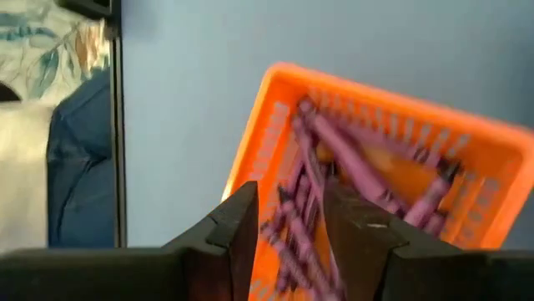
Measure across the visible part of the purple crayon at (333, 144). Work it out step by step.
Actual size ≈ 7.8 cm
Edge pixels: (298, 107), (396, 212)
Size in pixels = sqrt((396 - 298)^2 + (212 - 107)^2) = 144 px
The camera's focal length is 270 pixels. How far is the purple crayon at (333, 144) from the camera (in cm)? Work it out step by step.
Depth = focal length * actual size / size in pixels = 270 * 7.8 / 144 = 14.6 cm
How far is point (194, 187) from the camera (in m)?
0.238
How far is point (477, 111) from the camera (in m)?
0.141
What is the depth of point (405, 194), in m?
0.155
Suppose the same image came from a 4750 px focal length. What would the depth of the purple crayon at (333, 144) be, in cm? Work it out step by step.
Depth = focal length * actual size / size in pixels = 4750 * 7.8 / 144 = 257.3 cm
